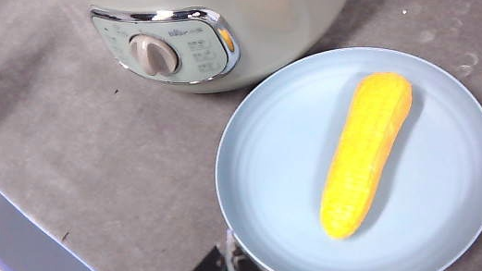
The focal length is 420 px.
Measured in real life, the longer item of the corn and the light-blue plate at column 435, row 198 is the light-blue plate.
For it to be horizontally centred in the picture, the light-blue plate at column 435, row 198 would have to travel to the left.
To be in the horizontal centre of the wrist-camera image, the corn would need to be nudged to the left.
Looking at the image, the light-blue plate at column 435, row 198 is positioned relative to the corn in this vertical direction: down.
